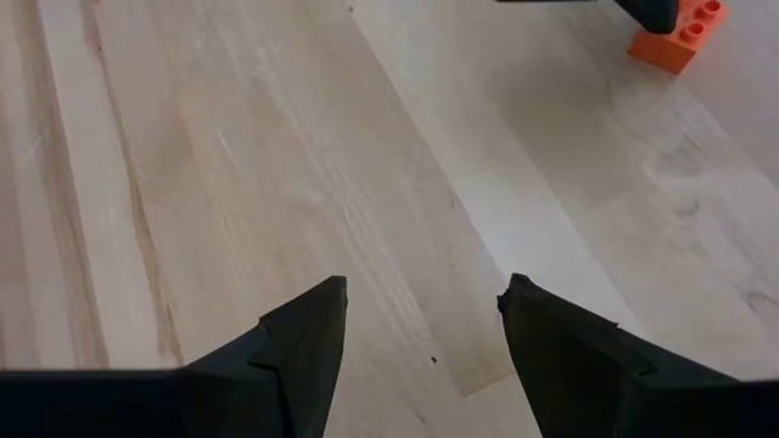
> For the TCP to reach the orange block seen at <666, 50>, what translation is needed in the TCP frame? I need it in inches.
5.5 inches right, then 2.7 inches up, then 5.4 inches forward
